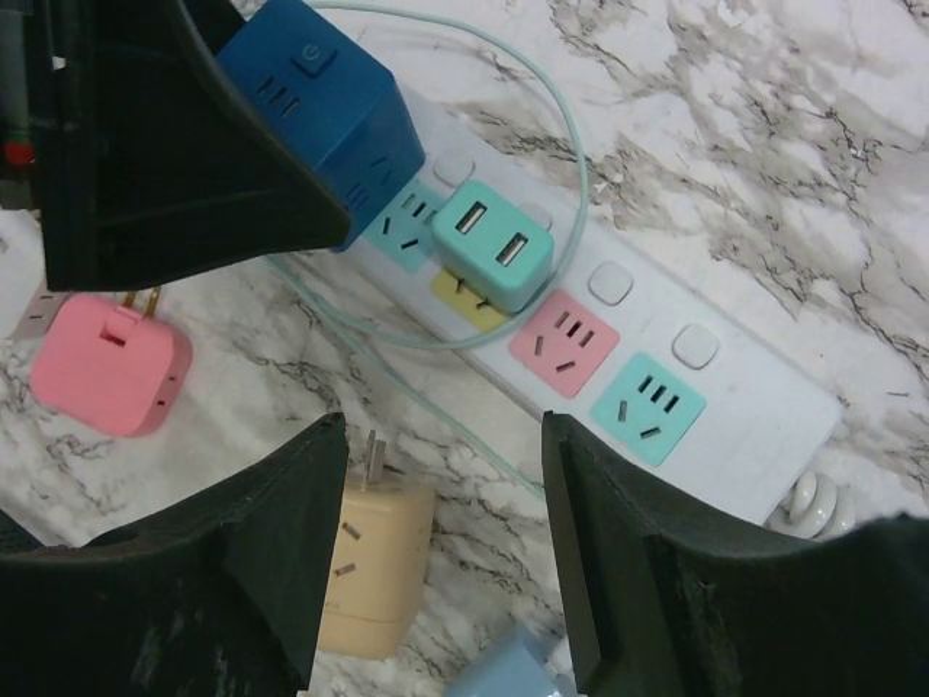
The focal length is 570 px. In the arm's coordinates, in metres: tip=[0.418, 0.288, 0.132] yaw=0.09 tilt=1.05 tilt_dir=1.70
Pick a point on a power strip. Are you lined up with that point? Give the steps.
Power strip: at (630, 355)
Spot straight below the gripper: (478, 438)
Gap right in the image ~ 0.064 m
Gap up in the image ~ 0.030 m
Image right, in the arm's axes = (cos(yaw), sin(yaw)) = (cos(0.09), sin(0.09)) = (0.996, 0.090)
Image up, in the arm's axes = (-sin(yaw), cos(yaw)) = (-0.090, 0.996)
Move = gap right * image right + gap up * image up = 0.064 * (0.996, 0.090) + 0.030 * (-0.090, 0.996) = (0.061, 0.036) m
New position = tip + move = (0.418, 0.288) + (0.061, 0.036) = (0.479, 0.324) m
Distance to move = sqrt(0.061**2 + 0.036**2) = 0.071 m
Lined up (within 0.02 m)? 0.071 >= 0.02, so no
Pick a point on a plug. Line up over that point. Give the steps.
Plug: at (491, 246)
Spot straight below the gripper: (478, 438)
Gap right in the image ~ 0.012 m
Gap up in the image ~ 0.061 m
Image right, in the arm's axes = (cos(yaw), sin(yaw)) = (cos(0.09), sin(0.09)) = (0.996, 0.090)
Image up, in the arm's axes = (-sin(yaw), cos(yaw)) = (-0.090, 0.996)
Move = gap right * image right + gap up * image up = 0.012 * (0.996, 0.090) + 0.061 * (-0.090, 0.996) = (0.006, 0.062) m
New position = tip + move = (0.418, 0.288) + (0.006, 0.062) = (0.424, 0.350) m
Distance to move = sqrt(0.006**2 + 0.062**2) = 0.062 m
Lined up before the move (within 0.02 m)? 0.062 >= 0.02, so no
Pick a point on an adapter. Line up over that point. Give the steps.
Adapter: at (327, 98)
Spot straight below the gripper: (478, 438)
Gap right in the image ~ -0.041 m
Gap up in the image ~ 0.110 m
Image right, in the arm's axes = (cos(yaw), sin(yaw)) = (cos(0.09), sin(0.09)) = (0.996, 0.090)
Image up, in the arm's axes = (-sin(yaw), cos(yaw)) = (-0.090, 0.996)
Move = gap right * image right + gap up * image up = -0.041 * (0.996, 0.090) + 0.110 * (-0.090, 0.996) = (-0.051, 0.106) m
New position = tip + move = (0.418, 0.288) + (-0.051, 0.106) = (0.367, 0.394) m
Distance to move = sqrt((-0.051)**2 + 0.106**2) = 0.118 m
Lined up before the move (within 0.02 m)? 0.118 >= 0.02, so no
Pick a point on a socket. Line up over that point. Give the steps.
Socket: at (646, 407)
Spot straight below the gripper: (478, 438)
Gap right in the image ~ 0.069 m
Gap up in the image ~ 0.010 m
Image right, in the arm's axes = (cos(yaw), sin(yaw)) = (cos(0.09), sin(0.09)) = (0.996, 0.090)
Image up, in the arm's axes = (-sin(yaw), cos(yaw)) = (-0.090, 0.996)
Move = gap right * image right + gap up * image up = 0.069 * (0.996, 0.090) + 0.010 * (-0.090, 0.996) = (0.068, 0.016) m
New position = tip + move = (0.418, 0.288) + (0.068, 0.016) = (0.486, 0.304) m
Distance to move = sqrt(0.068**2 + 0.016**2) = 0.070 m
Lined up before the move (within 0.02 m)? 0.070 >= 0.02, so no
